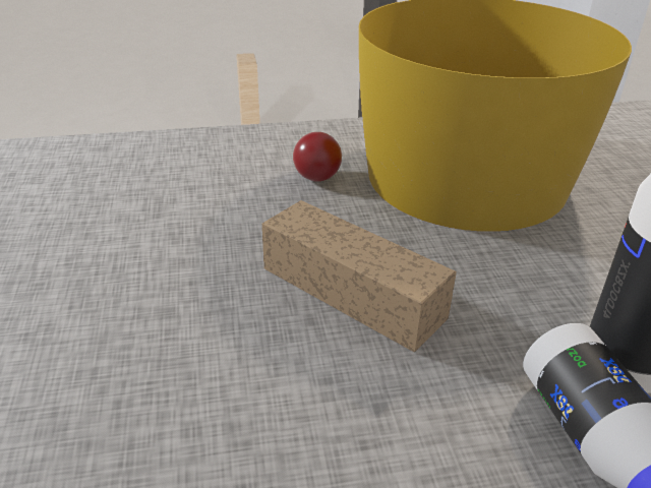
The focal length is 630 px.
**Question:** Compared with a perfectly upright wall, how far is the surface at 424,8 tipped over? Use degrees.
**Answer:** Approx. 3 deg

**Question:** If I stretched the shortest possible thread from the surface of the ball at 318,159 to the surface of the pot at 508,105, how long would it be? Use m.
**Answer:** Approx. 0.02 meters

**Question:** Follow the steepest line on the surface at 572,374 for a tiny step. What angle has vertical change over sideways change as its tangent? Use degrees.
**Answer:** Approx. 42 deg

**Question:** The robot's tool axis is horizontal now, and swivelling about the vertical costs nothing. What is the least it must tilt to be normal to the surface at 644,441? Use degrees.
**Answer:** Approx. 59 deg

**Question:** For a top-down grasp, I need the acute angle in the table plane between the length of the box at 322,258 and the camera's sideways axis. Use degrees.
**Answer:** Approx. 40 deg

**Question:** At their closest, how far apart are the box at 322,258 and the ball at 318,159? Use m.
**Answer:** Approx. 0.08 meters

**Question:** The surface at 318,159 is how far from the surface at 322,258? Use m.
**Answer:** Approx. 0.15 meters

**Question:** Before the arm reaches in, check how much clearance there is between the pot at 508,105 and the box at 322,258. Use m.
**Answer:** Approx. 0.08 meters

